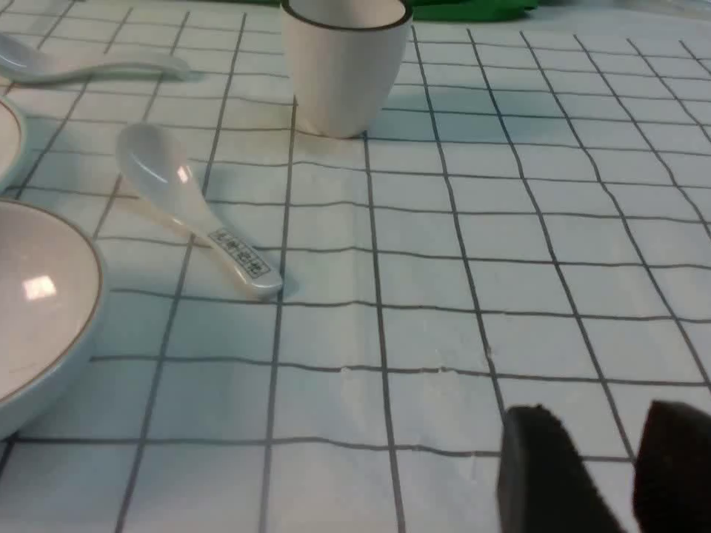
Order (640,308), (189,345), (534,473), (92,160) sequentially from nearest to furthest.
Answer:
(534,473) < (189,345) < (640,308) < (92,160)

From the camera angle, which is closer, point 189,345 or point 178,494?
point 178,494

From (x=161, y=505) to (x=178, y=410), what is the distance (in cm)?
4.0

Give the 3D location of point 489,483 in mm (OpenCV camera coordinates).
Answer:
(49, 80, 246)

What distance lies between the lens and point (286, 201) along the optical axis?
37.1 centimetres

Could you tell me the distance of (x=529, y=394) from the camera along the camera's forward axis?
0.279 metres

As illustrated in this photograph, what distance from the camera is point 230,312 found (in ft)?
0.994

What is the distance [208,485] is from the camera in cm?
23.8

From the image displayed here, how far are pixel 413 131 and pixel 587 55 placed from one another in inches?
8.13

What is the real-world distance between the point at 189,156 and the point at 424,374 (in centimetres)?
20.5

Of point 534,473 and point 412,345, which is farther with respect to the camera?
point 412,345

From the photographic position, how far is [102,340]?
0.286 meters

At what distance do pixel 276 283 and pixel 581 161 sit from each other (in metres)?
0.224

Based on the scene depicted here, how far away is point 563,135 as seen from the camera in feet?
1.471

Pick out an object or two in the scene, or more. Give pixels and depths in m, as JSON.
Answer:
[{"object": "lettered spoon", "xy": [192, 207], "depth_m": 0.349}, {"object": "black-rimmed cup", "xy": [344, 66], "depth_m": 0.382}]

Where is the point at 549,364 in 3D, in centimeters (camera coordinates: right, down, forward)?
(8.4, 4.3, 29.2)

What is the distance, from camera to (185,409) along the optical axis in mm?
261

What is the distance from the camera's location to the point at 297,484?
24.0 cm
